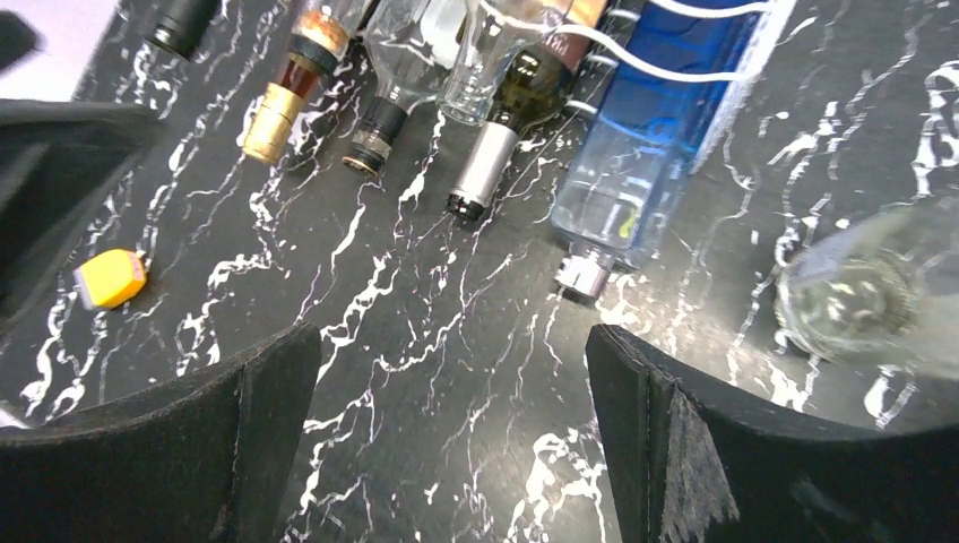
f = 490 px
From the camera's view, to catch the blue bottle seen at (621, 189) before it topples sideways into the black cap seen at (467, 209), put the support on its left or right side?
Left
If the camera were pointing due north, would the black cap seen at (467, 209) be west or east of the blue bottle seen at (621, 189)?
West
